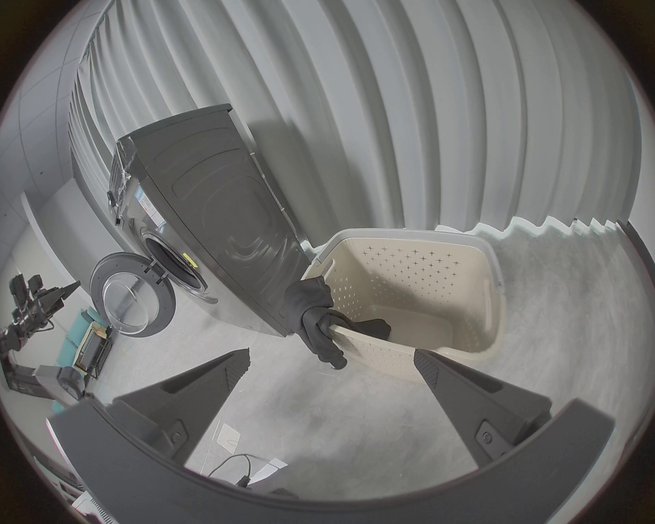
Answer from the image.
**Estimate the distance between the camera and pixel x=383, y=296.**
It's 60.7 cm away.

**Is pixel x=252, y=278 nearer than 100 cm to the camera or not?**
yes

**Compute the depth of pixel x=282, y=159 in camera coordinates.**
About 72.8 cm.

**Give an estimate of the distance between pixel x=186, y=155 and pixel x=282, y=159.**
That's roughly 46.1 cm.

